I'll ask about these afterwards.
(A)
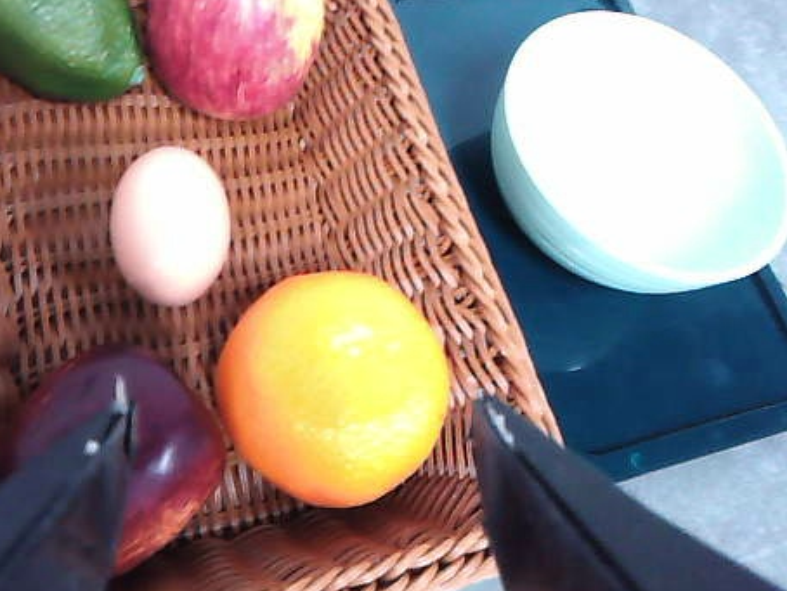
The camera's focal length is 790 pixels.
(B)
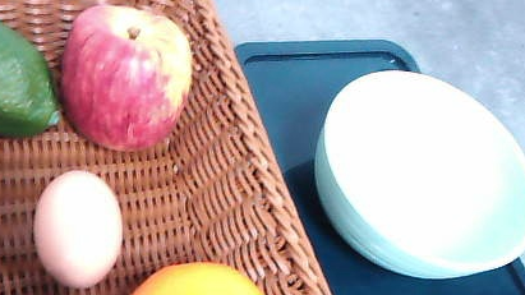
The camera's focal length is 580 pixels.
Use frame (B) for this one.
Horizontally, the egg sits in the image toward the left.
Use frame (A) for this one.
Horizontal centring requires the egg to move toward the right.
